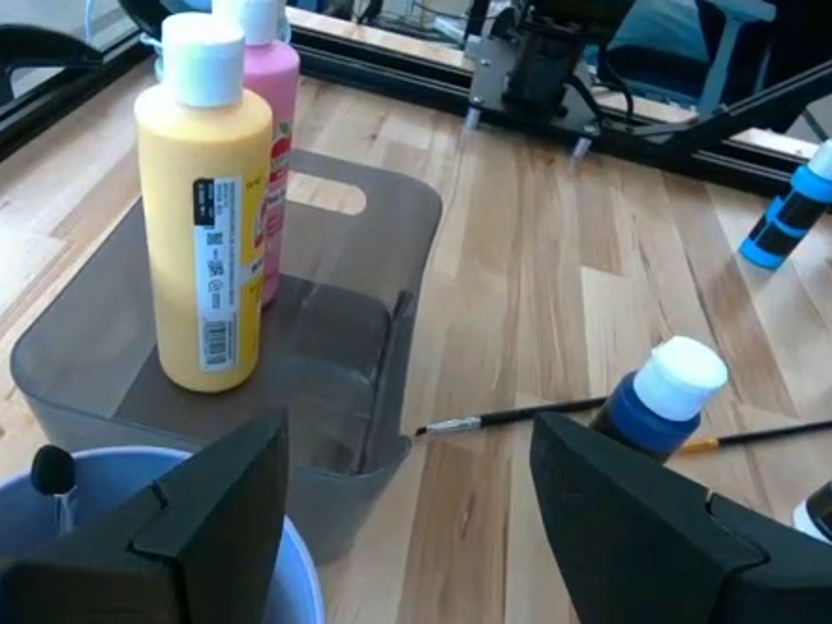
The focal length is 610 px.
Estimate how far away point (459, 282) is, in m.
0.41
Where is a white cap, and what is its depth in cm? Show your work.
Location: (682, 374)
Edge pixels: (652, 409), (706, 347)
Size in the image = sqrt((706 - 652)**2 + (409 - 347)**2) = 82 px
Real size ~ 3.2 cm
Distance from the camera = focal length * real size / size in the image = 610 * 3.2 / 82 = 23.8 cm
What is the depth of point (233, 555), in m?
0.07
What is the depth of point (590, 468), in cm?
8.2
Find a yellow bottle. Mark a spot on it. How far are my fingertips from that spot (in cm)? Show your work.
Where the fingertips would meet: pixel (415, 449), depth ~ 11.0 cm
Yellow bottle: pixel (201, 119), depth ~ 21.2 cm
Ahead = object depth - fingertip depth = 21.2 - 11.0 = 10.2 cm
Right of the fingertips ~ -6.5 cm
Down from the fingertips ~ -9.7 cm
Straight-line distance = sqrt(ahead**2 + right**2 + down**2) = sqrt(10.2**2 + (-6.5)**2 + (-9.7)**2) = 15.5 cm
